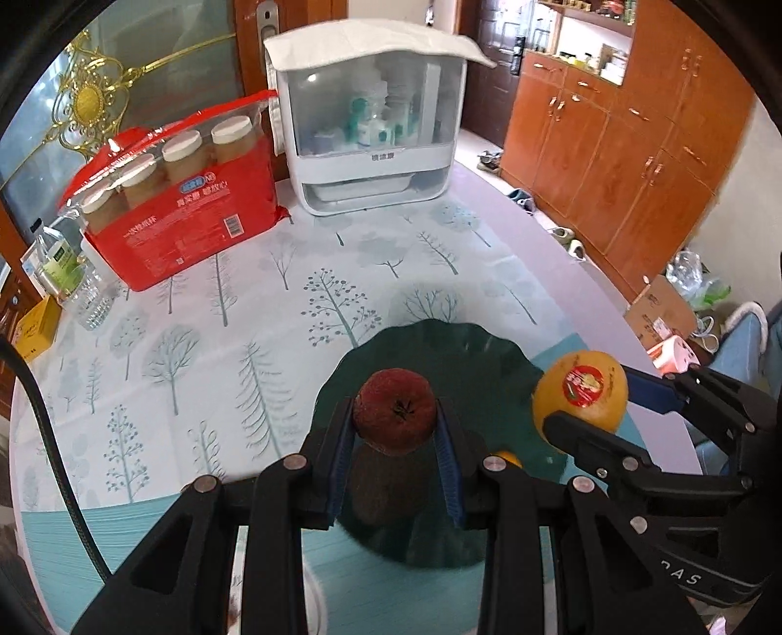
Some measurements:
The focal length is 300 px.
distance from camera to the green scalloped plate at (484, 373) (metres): 0.294
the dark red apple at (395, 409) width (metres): 0.031
